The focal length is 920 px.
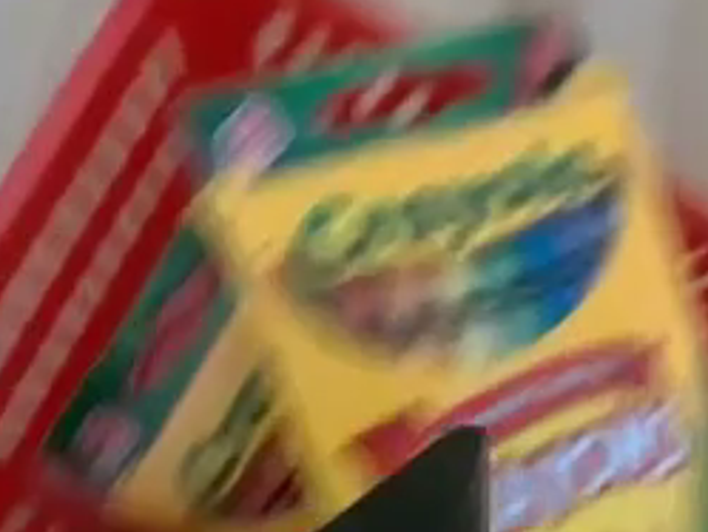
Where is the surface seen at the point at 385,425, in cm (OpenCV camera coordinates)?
(0.5, 2.6, 15.1)

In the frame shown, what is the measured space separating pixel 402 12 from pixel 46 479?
4.97 inches

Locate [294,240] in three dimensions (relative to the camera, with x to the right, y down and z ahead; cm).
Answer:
(-0.9, -0.4, 15.6)

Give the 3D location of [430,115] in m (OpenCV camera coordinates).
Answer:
(0.014, -0.026, 0.160)

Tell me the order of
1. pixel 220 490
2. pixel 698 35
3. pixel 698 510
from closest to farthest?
pixel 698 510, pixel 220 490, pixel 698 35

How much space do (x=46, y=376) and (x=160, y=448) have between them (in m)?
0.03

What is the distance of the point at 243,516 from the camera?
192mm

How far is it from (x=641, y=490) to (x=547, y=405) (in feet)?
0.07

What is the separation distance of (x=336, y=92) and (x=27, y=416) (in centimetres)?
8.6

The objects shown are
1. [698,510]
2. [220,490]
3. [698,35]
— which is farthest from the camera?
[698,35]

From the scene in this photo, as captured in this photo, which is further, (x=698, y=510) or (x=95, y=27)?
(x=95, y=27)

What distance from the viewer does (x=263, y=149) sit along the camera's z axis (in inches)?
6.31

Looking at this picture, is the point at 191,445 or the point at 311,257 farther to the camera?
the point at 191,445

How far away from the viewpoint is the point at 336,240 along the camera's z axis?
15.7 centimetres

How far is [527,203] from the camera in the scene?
0.513 feet

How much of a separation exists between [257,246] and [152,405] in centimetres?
5.3

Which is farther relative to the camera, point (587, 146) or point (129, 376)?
point (129, 376)

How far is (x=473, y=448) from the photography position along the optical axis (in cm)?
9.8

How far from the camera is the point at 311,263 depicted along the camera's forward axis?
0.512 ft

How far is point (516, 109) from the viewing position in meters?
0.16

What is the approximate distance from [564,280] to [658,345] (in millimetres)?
20

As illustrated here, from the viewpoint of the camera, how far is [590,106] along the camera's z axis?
158 millimetres

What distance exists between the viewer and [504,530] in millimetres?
146
